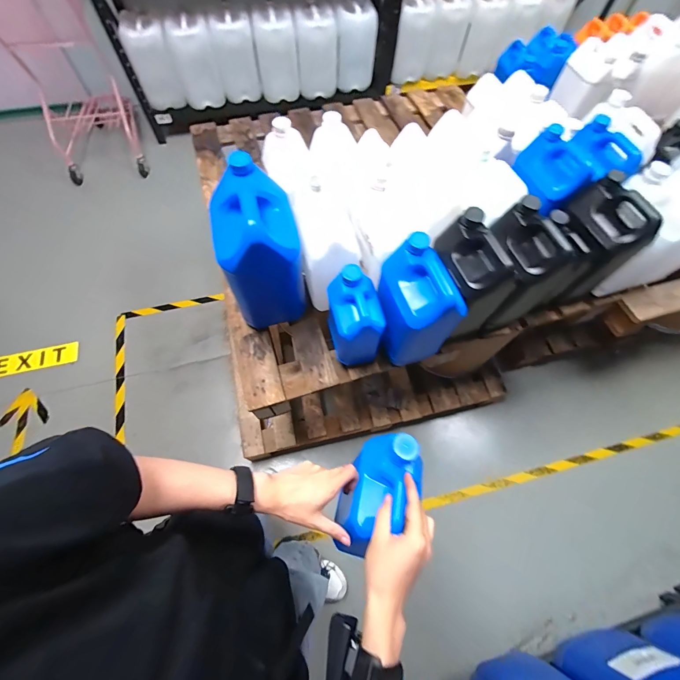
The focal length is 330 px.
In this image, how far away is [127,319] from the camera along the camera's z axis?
1.632m

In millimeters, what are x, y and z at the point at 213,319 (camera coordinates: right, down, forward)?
(-629, -102, 1663)

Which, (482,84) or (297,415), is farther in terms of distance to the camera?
(297,415)

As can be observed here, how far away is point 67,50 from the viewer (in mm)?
1875

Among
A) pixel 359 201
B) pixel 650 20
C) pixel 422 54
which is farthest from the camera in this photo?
pixel 422 54

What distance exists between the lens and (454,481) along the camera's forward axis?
1518mm

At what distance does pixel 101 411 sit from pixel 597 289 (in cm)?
208.4

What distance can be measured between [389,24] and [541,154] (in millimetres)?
1767

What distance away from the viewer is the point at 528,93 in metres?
1.001

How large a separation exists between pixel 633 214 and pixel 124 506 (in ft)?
3.400

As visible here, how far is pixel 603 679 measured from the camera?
86.0cm

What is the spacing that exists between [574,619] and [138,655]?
63.55 inches

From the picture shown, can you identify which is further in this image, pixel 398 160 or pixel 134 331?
pixel 134 331

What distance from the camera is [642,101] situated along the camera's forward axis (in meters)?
1.198

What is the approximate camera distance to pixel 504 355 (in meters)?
1.548

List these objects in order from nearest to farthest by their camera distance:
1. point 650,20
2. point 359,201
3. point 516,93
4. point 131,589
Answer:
1. point 131,589
2. point 359,201
3. point 516,93
4. point 650,20

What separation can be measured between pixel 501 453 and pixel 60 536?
1.623 meters

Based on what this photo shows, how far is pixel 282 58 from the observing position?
1.908 m

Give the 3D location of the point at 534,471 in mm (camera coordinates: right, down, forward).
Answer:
(817, 552, 1406)

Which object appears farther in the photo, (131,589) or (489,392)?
(489,392)

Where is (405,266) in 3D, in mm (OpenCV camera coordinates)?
(132, -147, 672)

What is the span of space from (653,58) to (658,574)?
6.263 feet

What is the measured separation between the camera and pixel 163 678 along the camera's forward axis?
0.670ft
